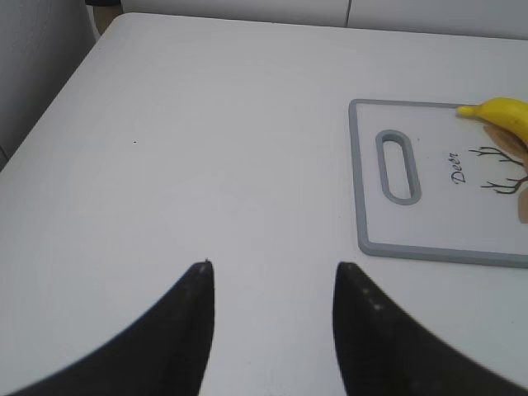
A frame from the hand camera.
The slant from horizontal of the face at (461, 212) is 0 deg.
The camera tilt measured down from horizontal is 52 deg.
